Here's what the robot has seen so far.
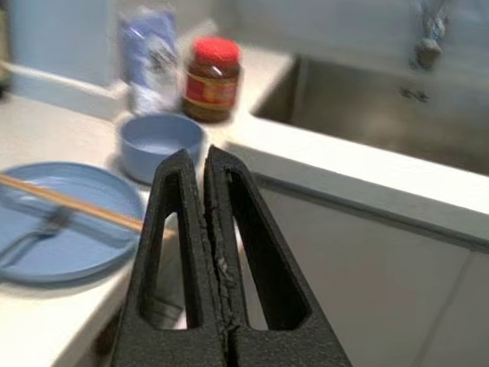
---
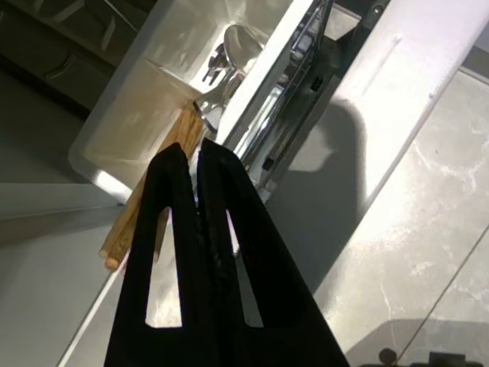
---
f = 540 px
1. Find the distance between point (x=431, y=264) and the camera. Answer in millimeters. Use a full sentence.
The camera is separated from point (x=431, y=264) by 876 millimetres.
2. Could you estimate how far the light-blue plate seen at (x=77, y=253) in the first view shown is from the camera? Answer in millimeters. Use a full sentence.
From where the picture was taken, the light-blue plate seen at (x=77, y=253) in the first view shown is about 528 millimetres away.
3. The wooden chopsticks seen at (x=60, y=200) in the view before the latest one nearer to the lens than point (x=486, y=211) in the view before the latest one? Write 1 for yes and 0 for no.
1
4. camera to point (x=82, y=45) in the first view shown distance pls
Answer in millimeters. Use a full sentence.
Along the camera's viewing axis, point (x=82, y=45) in the first view shown is 790 millimetres out.
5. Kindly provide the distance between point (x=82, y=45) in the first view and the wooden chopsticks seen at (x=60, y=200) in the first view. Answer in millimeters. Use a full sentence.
The distance from point (x=82, y=45) in the first view to the wooden chopsticks seen at (x=60, y=200) in the first view is 330 millimetres.
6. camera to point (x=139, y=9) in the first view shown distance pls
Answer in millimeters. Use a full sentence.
The range from the camera to point (x=139, y=9) in the first view shown is 830 millimetres.
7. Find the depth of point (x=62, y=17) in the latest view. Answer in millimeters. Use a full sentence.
From where the picture was taken, point (x=62, y=17) in the latest view is about 370 millimetres away.
